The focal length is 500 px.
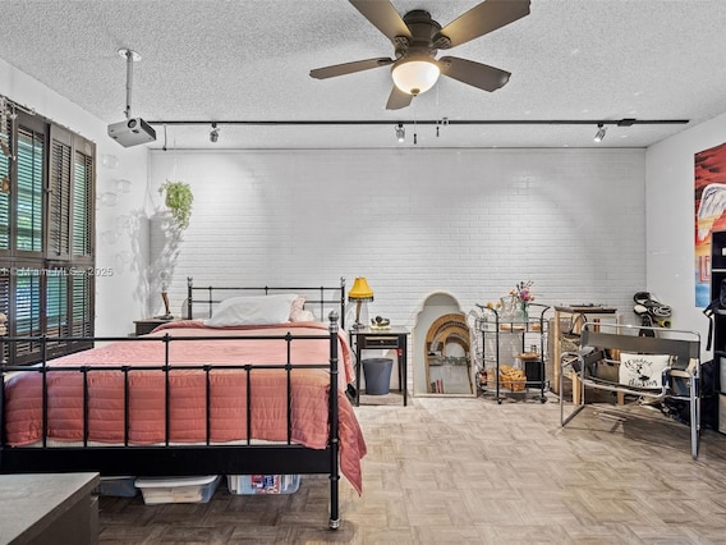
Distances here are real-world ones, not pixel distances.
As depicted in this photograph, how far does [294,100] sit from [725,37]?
2906 millimetres

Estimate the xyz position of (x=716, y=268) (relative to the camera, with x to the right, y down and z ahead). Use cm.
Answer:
(287, -4, 410)

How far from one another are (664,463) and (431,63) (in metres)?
2.99

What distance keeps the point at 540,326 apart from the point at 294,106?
3277 mm

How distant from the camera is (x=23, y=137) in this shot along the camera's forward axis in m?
3.48

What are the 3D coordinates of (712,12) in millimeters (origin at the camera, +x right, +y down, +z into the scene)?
(1882, -1401, 2723)

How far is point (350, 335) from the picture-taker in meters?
5.12

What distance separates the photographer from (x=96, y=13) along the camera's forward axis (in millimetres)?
2711

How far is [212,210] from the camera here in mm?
5495

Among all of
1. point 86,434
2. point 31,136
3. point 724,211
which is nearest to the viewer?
point 86,434

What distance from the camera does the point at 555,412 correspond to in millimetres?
4656

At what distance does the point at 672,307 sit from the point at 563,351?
3.94 feet

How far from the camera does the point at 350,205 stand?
5.53 meters

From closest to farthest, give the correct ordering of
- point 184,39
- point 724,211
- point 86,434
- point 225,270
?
point 86,434
point 184,39
point 724,211
point 225,270

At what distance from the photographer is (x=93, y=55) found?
323 centimetres

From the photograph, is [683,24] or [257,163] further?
[257,163]

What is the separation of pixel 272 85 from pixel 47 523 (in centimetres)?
344

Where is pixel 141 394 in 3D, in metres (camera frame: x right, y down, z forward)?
(-1.09, 0.60, 2.47)

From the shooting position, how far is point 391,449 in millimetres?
3655

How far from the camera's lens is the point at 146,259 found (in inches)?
214

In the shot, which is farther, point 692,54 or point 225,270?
point 225,270

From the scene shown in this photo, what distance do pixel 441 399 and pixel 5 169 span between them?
415 centimetres
